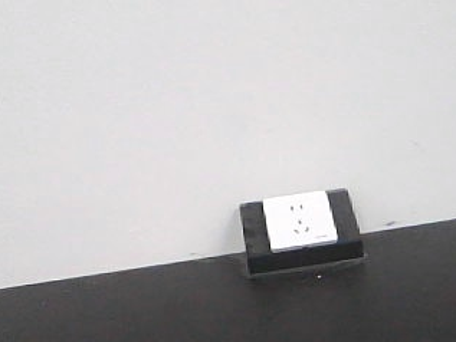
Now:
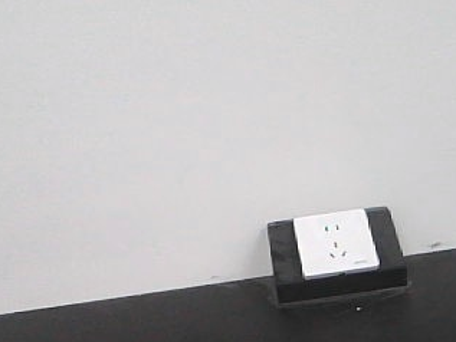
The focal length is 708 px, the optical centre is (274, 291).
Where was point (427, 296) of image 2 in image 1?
[379, 265]
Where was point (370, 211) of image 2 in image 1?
[330, 193]
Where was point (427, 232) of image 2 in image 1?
[382, 211]
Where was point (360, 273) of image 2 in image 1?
[321, 247]
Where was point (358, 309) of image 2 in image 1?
[320, 277]
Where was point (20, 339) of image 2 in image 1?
[20, 308]
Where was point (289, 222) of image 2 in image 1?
[259, 203]
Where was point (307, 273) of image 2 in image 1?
[274, 247]
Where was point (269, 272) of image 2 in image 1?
[242, 248]
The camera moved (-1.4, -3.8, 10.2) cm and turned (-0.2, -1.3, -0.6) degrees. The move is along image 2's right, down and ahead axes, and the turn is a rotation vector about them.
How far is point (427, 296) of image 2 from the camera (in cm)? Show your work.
Match in image 1: (379, 265)
Lens distortion: small
With the camera's turn undone = (379, 265) rotated by (0.2, 1.3, 0.6) degrees = (396, 264)
Parallax in y = 264 − 296 = -32 px
Pixels from centre = 264 − 291 = -27 px
Depth = (focal length × move down − pixels from centre × move ahead) ÷ parallax = (708 × (-3.8) − (-27) × 10.2) ÷ (-32) = (-2690.4 − (-275.4)) ÷ (-32) = -2415 ÷ (-32) = 75.5 cm
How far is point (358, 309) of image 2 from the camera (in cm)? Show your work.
Match in image 1: (320, 277)
Lens distortion: small
With the camera's turn undone = (320, 277) rotated by (0.2, 1.3, 0.6) degrees = (336, 275)
Parallax in y = 275 − 309 = -34 px
Pixels from centre = 275 − 291 = -16 px
Depth = (focal length × move down − pixels from centre × move ahead) ÷ parallax = (708 × (-3.8) − (-16) × 10.2) ÷ (-34) = (-2690.4 − (-163.2)) ÷ (-34) = -2527.2 ÷ (-34) = 74.3 cm
